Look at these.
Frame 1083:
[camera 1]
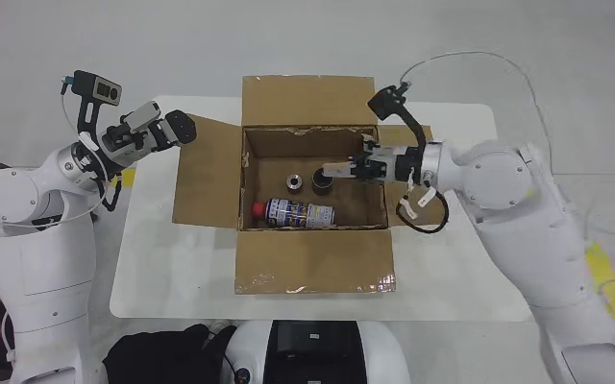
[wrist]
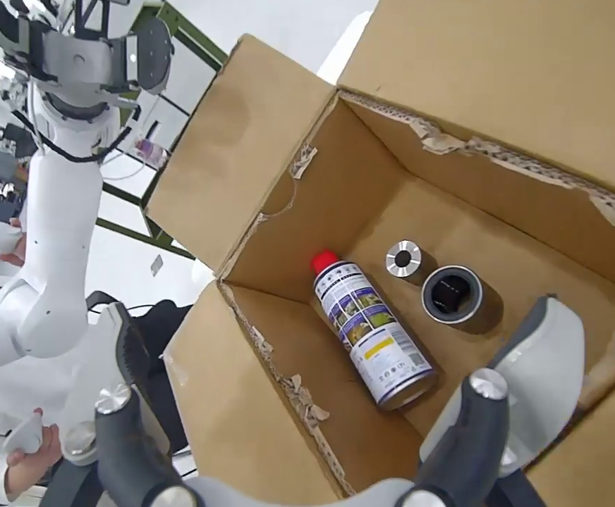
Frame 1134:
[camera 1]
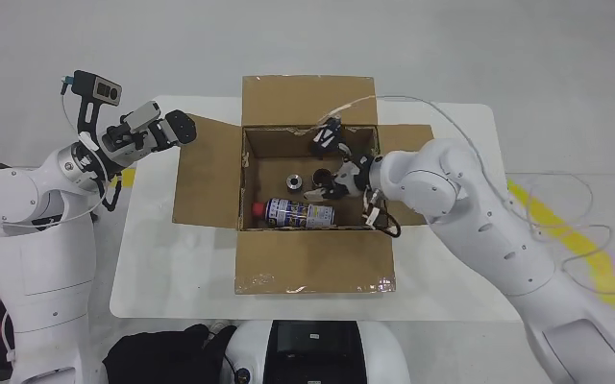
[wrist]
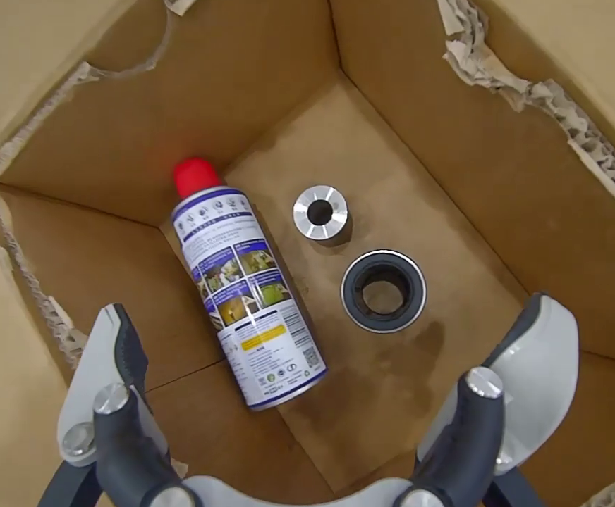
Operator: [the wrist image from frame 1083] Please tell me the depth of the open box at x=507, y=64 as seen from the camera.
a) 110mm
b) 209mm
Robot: b
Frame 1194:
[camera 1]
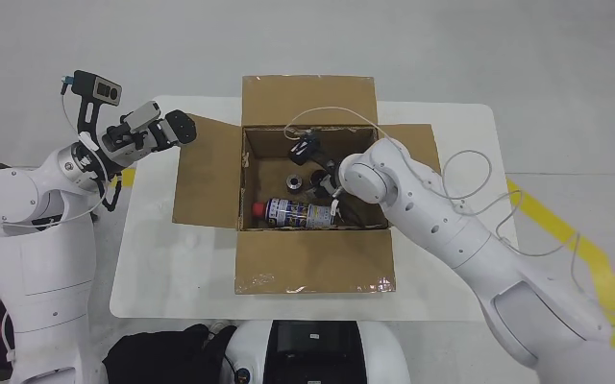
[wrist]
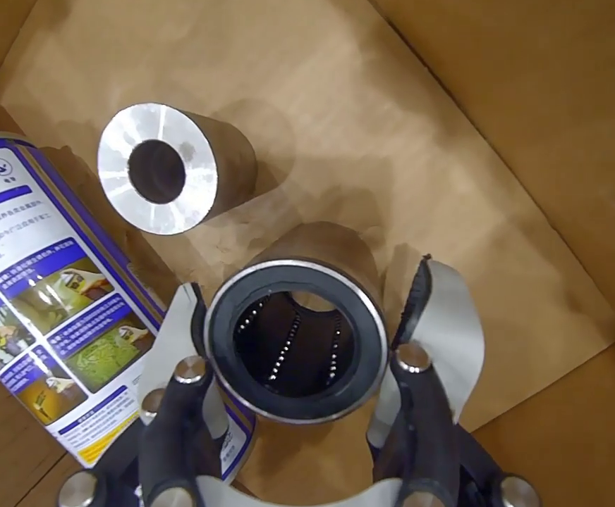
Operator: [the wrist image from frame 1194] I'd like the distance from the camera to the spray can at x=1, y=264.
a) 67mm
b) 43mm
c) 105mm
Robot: c
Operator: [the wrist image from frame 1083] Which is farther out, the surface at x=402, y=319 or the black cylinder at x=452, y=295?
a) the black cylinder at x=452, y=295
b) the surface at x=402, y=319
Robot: b
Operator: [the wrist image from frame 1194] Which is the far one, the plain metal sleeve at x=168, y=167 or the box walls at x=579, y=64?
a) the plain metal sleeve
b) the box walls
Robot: a
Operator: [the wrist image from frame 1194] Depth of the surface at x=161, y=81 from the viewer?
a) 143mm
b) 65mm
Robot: a
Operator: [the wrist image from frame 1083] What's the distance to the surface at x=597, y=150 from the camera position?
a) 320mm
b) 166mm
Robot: b
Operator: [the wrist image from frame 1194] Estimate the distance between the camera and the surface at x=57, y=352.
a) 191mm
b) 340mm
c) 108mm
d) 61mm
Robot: c
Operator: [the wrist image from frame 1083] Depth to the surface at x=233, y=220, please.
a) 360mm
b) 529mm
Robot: a
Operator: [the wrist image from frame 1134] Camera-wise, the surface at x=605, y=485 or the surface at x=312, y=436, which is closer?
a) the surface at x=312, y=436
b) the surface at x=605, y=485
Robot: b
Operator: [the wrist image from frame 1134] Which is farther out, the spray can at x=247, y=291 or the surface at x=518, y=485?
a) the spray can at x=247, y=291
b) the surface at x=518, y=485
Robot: a
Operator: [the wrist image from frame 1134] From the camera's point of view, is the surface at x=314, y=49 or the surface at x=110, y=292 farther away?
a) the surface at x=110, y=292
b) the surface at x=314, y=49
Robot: b
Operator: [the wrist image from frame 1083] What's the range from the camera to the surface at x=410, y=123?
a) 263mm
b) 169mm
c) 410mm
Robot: a
